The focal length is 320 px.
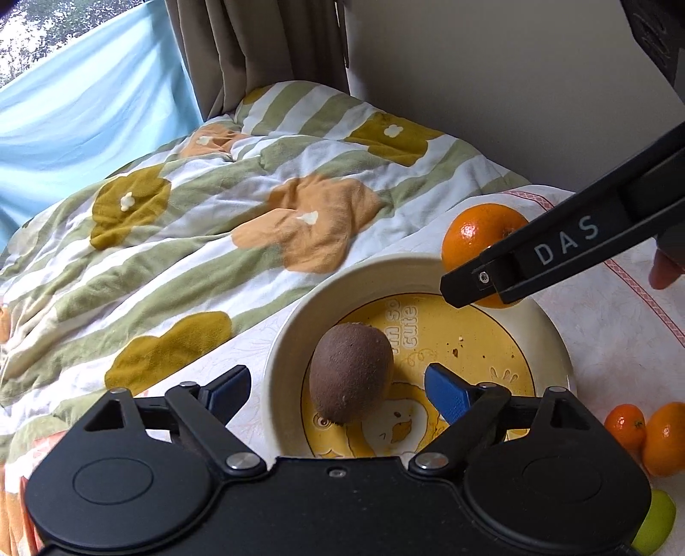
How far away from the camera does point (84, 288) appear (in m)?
0.499

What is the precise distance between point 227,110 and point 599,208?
1.165 metres

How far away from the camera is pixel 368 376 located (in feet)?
0.568

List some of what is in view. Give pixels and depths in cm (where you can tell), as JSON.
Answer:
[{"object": "green fruit", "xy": [655, 530]}, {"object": "orange", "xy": [480, 233], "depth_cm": 14.3}, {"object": "brown kiwi", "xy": [350, 377], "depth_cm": 17.2}, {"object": "cream bowl", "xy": [291, 338], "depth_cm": 19.8}]

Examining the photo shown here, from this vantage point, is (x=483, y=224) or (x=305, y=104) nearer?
(x=483, y=224)

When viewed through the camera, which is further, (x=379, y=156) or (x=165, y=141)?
(x=165, y=141)

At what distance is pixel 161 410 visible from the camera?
8.7 centimetres

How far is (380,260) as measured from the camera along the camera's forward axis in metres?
0.226

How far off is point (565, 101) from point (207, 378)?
89.7 cm

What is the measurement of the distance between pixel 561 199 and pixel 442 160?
371mm

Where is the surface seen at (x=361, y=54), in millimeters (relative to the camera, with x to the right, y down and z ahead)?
(92, -919, 953)

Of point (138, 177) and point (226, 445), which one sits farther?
point (138, 177)

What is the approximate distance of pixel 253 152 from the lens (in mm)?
684

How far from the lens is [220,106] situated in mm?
920

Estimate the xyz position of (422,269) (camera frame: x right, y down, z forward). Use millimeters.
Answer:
(62, -20, 228)

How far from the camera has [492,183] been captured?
1.806ft

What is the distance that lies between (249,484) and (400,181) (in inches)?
25.41

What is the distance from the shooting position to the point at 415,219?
55.4 centimetres
